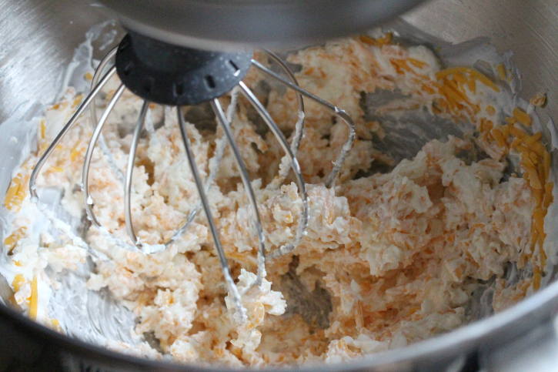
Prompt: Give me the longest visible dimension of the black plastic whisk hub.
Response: 2 in

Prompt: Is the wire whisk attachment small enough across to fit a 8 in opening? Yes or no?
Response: yes

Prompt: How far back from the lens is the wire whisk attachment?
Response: 12 in

